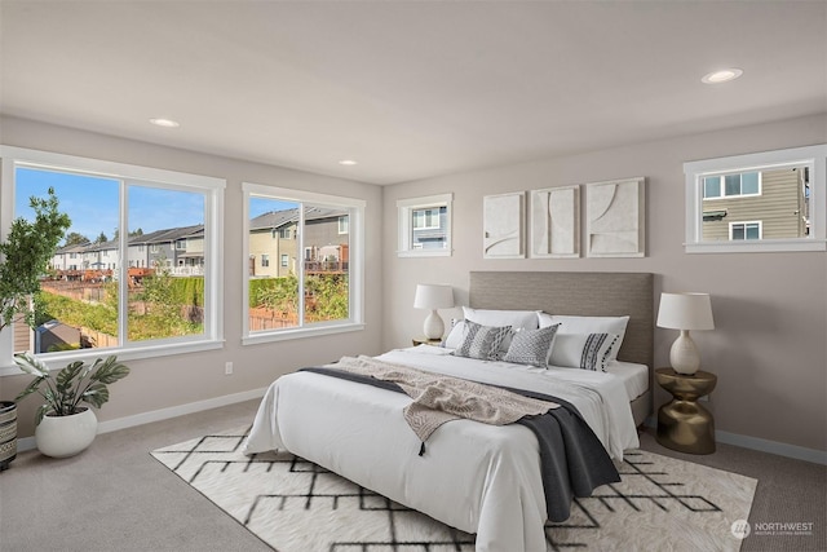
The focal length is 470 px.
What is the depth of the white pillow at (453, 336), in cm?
443.4
